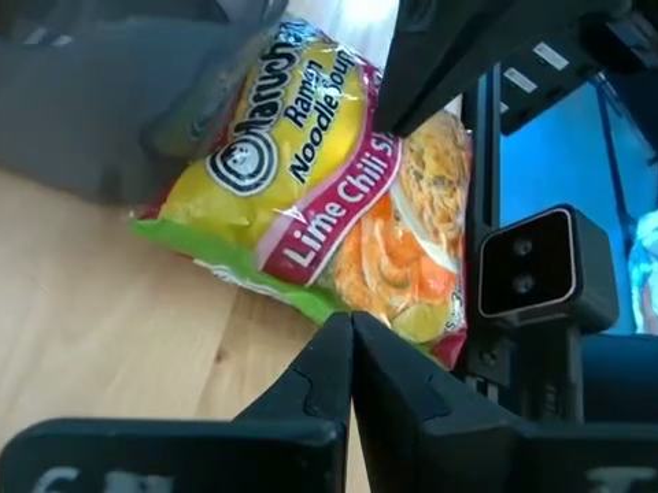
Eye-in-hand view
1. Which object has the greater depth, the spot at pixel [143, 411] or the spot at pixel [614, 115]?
spot at pixel [614, 115]
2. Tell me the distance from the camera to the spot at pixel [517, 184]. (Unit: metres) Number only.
1.854
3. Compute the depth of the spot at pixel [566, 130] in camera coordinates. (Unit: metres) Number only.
2.293
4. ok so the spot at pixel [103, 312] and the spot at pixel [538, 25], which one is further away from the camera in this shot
spot at pixel [538, 25]
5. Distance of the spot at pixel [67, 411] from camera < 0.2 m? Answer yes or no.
Yes.
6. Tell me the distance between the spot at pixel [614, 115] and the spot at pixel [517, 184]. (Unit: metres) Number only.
1.349
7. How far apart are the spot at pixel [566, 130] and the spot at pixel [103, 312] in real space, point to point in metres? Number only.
2.573
